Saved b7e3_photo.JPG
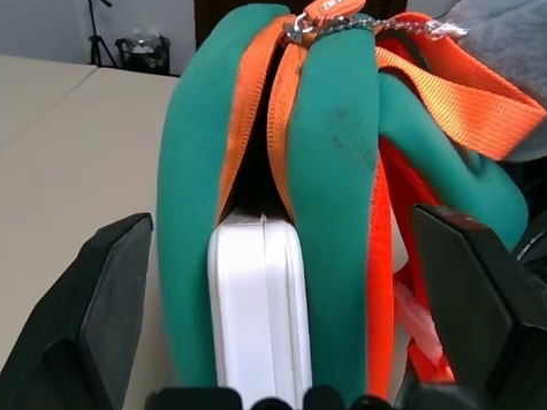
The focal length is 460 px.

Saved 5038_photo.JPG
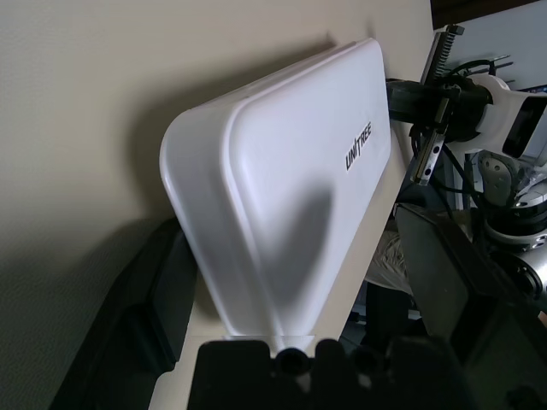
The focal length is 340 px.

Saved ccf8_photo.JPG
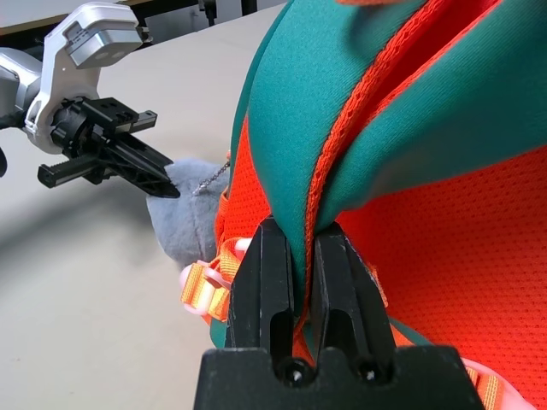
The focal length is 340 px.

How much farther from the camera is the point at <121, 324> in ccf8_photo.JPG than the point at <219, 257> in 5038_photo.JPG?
0.165 meters.
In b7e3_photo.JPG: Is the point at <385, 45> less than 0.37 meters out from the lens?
Yes.
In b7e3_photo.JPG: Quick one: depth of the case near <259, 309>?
About 0.138 meters.
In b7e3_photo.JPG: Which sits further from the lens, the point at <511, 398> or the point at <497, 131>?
The point at <497, 131>.
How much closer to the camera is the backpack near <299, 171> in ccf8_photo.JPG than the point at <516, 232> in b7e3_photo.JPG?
0.072 meters.
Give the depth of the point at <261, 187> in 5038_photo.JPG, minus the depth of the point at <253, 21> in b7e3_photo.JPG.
-0.077 meters.
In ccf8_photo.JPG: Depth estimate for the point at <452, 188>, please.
About 0.140 meters.
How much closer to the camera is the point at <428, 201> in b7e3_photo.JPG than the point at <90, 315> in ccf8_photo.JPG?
0.115 meters.
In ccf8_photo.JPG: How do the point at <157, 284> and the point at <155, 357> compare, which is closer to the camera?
The point at <155, 357>.
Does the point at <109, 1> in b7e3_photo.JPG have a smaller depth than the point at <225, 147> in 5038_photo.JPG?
No.
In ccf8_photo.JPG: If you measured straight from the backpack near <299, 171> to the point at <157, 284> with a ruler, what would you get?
About 0.235 meters.
